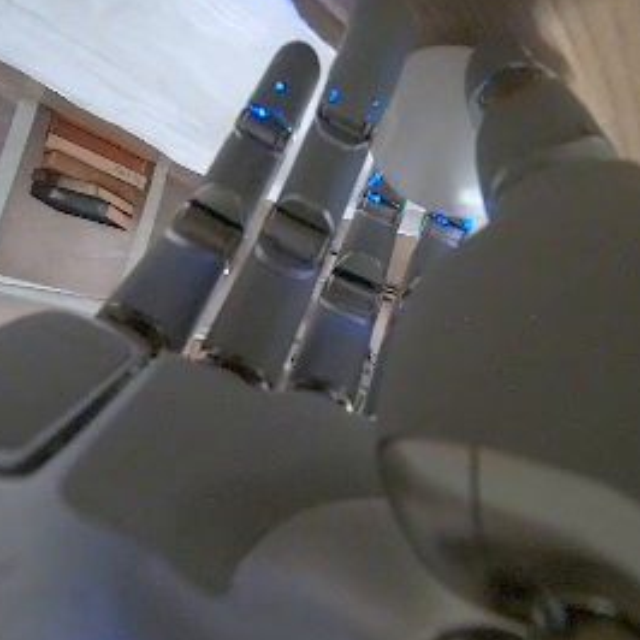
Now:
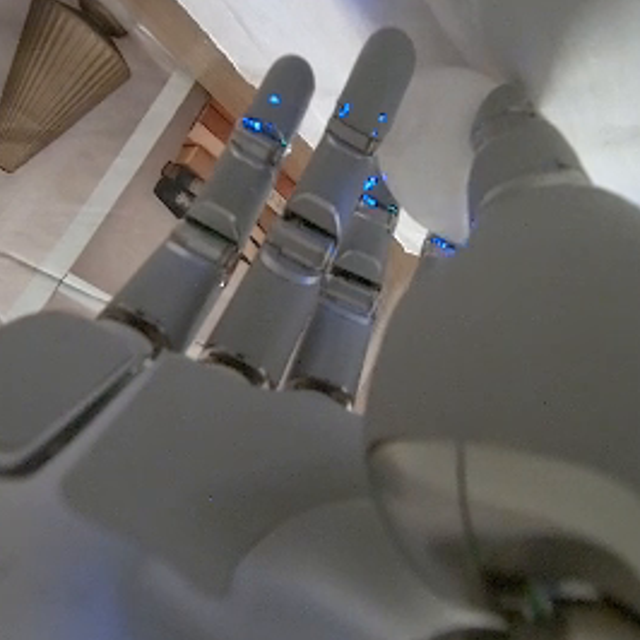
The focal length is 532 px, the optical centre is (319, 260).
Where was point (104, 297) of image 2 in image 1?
[20, 284]
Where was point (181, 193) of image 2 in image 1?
[53, 190]
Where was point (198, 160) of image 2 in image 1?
[60, 161]
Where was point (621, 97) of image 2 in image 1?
[190, 87]
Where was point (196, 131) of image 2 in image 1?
[50, 140]
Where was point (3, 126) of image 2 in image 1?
out of view
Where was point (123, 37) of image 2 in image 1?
out of view
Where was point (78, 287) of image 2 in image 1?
out of view
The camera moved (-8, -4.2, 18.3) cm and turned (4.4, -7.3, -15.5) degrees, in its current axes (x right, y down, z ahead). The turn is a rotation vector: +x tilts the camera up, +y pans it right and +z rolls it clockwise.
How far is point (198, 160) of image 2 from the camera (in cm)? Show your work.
Same point in image 1: (60, 161)
Lens distortion: small, but non-square pixels can throw off triangulation
Depth by eye ≈ 46.3 cm
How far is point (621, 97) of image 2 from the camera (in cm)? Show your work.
Same point in image 1: (190, 87)
Lens distortion: small, but non-square pixels can throw off triangulation
Depth by eye ≈ 12.3 cm
